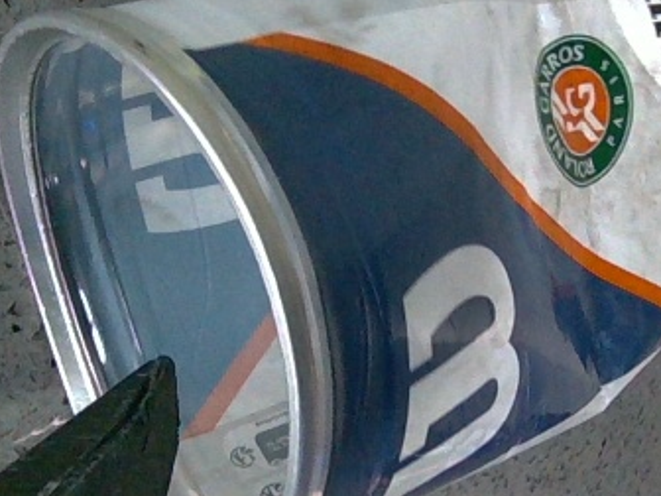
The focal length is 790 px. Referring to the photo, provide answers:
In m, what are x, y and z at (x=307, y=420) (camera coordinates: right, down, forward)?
(-0.002, 0.020, 0.091)

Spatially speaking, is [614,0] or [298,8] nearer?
[298,8]

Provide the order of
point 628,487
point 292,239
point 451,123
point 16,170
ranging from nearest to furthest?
point 292,239
point 451,123
point 16,170
point 628,487

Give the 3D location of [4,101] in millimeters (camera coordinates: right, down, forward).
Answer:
(-50, -23, 128)

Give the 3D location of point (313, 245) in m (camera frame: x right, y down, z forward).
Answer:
(-0.002, 0.000, 0.091)

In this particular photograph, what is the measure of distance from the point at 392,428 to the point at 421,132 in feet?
0.129

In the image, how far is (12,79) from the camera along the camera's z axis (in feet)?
0.416

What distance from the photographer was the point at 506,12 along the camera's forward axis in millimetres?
123

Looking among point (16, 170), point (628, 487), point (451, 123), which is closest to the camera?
point (451, 123)

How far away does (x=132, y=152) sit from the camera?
0.133m

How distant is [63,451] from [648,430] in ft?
0.815

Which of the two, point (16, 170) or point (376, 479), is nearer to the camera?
point (376, 479)

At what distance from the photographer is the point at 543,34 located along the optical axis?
127mm

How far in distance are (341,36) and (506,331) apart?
0.049m

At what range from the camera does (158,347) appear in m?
0.139

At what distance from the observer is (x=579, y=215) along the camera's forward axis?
0.423 feet

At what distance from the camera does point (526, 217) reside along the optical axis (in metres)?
0.119

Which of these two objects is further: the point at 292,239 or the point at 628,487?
the point at 628,487

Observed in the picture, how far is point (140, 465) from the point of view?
0.093 m

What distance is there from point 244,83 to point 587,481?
209 millimetres

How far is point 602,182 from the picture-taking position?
0.439 ft

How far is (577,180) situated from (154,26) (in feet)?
0.237
